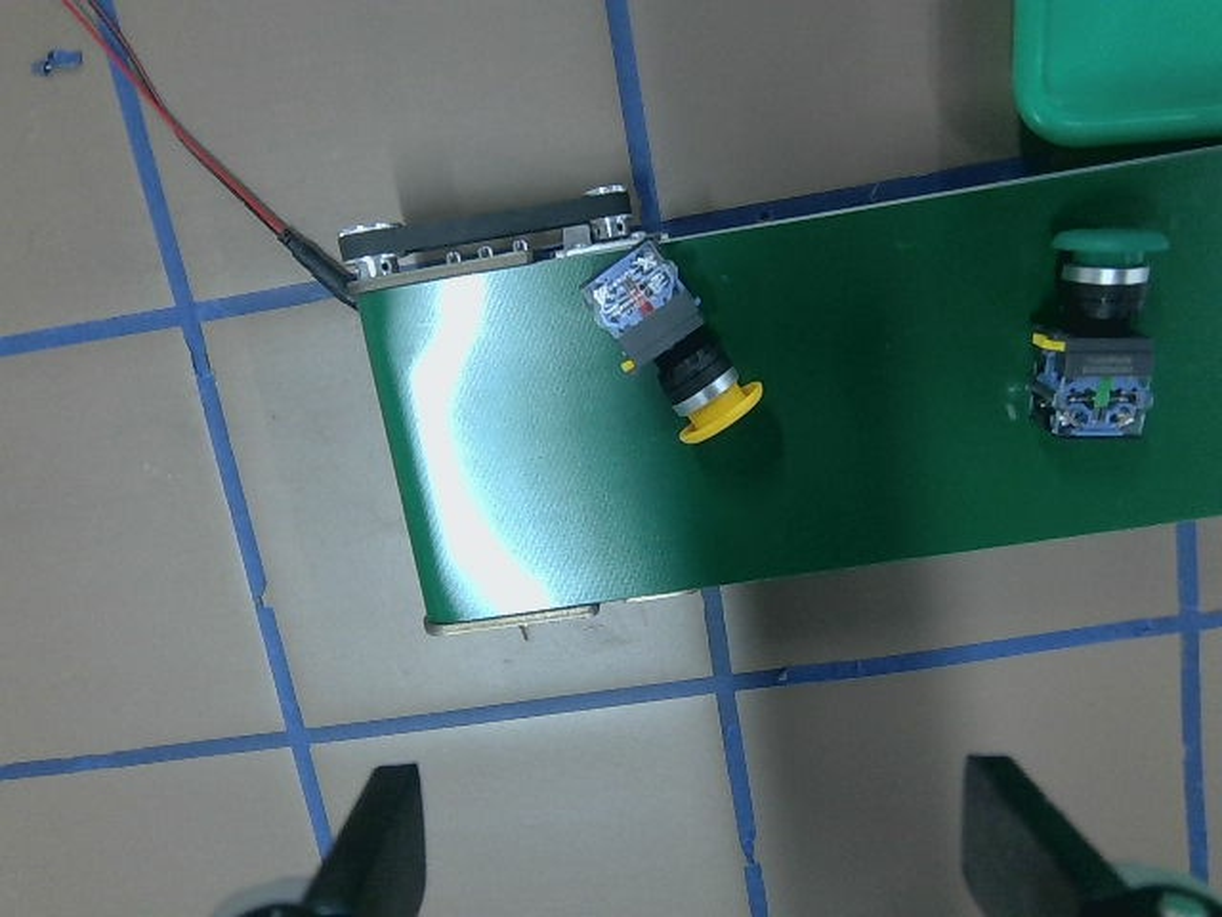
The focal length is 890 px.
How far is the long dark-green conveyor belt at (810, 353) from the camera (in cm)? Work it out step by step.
True size ~ 14.6 cm
Endpoints: (789, 222), (846, 565)
Apparent size = sqrt((846 - 789)**2 + (565 - 222)**2) = 348 px
Distance from the camera = focal length * true size / apparent size = 890 * 14.6 / 348 = 37.3 cm
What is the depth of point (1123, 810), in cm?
47.8
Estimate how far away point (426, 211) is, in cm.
43.0
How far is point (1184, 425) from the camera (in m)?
0.362
